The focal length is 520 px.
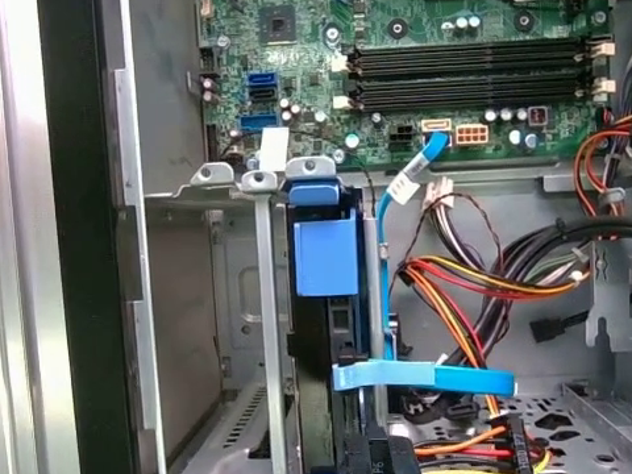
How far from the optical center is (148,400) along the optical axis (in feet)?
0.578

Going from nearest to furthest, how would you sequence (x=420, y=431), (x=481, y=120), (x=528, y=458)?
(x=528, y=458)
(x=420, y=431)
(x=481, y=120)

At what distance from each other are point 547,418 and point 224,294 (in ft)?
0.682

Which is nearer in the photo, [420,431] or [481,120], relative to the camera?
[420,431]

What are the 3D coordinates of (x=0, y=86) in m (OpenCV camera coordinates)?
(-0.204, -0.098, 0.351)

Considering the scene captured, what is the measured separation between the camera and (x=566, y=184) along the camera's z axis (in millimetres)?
307

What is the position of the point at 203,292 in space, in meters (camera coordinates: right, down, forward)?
(-0.066, 0.033, 0.311)

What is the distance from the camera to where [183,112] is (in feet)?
0.951

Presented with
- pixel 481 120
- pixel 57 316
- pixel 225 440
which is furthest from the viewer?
pixel 57 316

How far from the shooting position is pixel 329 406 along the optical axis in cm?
18.4

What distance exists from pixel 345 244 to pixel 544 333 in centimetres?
20.4

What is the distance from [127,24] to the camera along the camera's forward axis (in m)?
0.173

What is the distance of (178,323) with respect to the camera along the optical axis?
26.2 centimetres

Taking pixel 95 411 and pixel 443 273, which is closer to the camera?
pixel 95 411

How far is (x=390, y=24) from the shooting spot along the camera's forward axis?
311mm

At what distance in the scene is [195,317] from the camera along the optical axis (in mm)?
292

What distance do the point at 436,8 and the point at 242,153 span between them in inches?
5.64

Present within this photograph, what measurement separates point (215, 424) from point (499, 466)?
168 mm

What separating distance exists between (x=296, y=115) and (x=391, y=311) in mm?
135

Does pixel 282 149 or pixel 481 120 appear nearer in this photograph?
pixel 282 149

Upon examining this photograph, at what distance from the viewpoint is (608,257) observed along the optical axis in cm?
26.3

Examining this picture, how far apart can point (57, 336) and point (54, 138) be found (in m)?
0.231

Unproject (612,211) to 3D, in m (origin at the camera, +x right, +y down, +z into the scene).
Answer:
(0.166, -0.015, 0.282)
